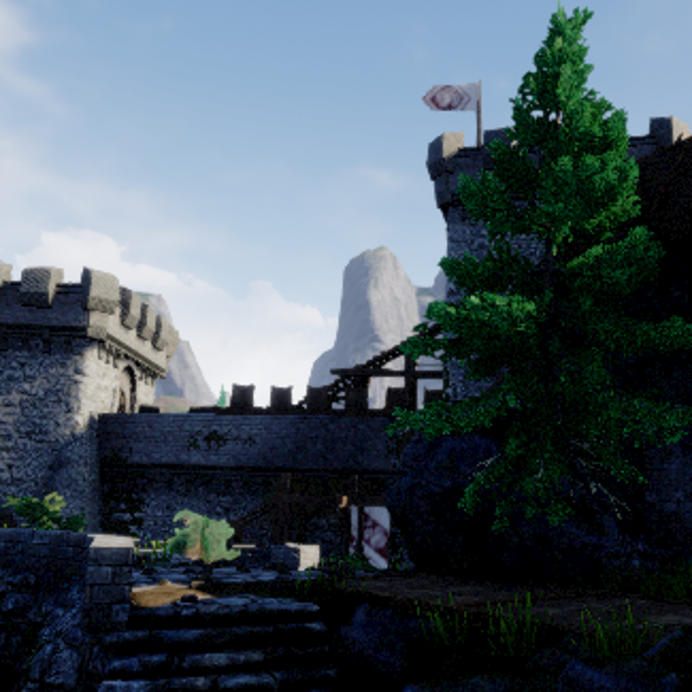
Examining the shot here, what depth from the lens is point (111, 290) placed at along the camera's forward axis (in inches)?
1415

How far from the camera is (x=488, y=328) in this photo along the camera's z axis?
10043mm

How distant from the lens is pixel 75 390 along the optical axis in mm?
35186

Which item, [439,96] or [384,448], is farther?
[439,96]

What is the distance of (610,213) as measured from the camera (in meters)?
10.8

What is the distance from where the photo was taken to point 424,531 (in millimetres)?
11365

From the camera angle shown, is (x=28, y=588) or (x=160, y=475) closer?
(x=28, y=588)

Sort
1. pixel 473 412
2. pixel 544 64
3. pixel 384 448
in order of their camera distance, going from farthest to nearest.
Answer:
pixel 384 448
pixel 544 64
pixel 473 412

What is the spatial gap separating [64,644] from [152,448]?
29.3 metres

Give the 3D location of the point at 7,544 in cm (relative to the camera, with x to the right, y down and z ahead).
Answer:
(-495, 302, 1070)

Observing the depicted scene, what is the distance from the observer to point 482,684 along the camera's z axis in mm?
4774

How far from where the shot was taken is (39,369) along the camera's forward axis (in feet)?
117

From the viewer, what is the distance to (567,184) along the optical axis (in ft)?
33.0

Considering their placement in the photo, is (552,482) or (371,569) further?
(371,569)

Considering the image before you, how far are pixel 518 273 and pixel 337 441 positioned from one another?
23.1 m

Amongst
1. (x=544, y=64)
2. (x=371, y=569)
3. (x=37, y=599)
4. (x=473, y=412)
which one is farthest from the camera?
(x=371, y=569)

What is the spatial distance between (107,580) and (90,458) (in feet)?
95.9

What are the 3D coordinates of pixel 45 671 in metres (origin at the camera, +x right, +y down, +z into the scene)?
(-2.81, 3.14, 6.67)

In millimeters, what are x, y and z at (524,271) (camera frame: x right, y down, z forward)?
(3050, -1209, 11270)

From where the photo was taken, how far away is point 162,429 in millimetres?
35494

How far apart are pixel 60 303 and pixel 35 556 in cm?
2741

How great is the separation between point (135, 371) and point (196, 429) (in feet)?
26.7

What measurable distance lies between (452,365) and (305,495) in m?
9.54
